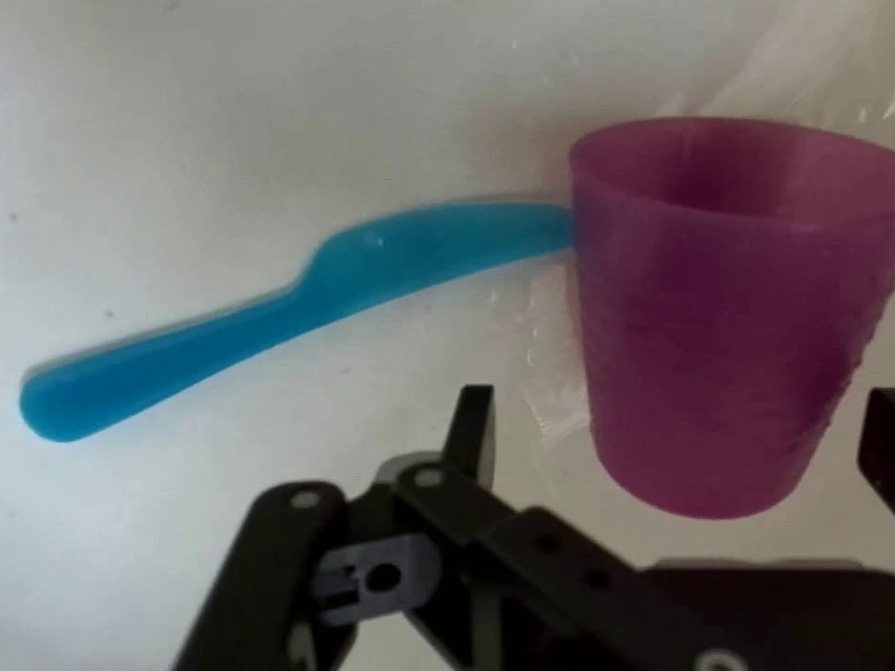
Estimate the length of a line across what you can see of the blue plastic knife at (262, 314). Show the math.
Actual size ~ 17.0 cm
Opposite edges: (20, 410), (554, 200)
Size in the image = sqrt((554 - 20)**2 + (410 - 200)**2) = 574 px
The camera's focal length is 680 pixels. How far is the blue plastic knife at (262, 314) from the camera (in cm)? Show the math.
Depth = focal length * actual size / size in the image = 680 * 17.0 / 574 = 20.1 cm
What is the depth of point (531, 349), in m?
0.209
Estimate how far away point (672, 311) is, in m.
0.138
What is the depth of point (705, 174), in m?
0.175
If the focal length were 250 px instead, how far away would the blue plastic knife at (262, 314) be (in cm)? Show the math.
Depth = focal length * actual size / size in the image = 250 * 17.0 / 574 = 7.4 cm
